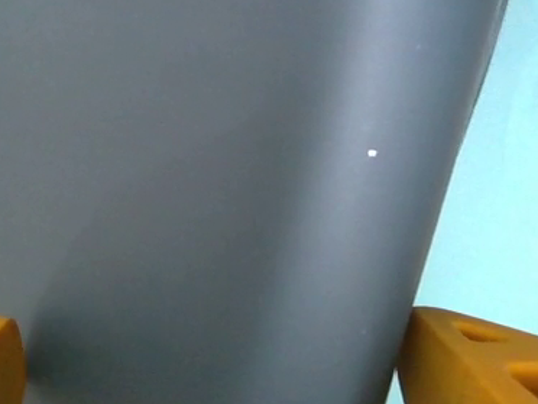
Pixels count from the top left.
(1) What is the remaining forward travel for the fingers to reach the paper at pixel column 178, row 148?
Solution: 0.5 cm.
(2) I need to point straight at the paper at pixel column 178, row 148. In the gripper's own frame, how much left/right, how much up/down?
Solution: Left 0.4 cm, up 3.2 cm.
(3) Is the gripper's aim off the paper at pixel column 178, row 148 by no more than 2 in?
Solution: Yes.
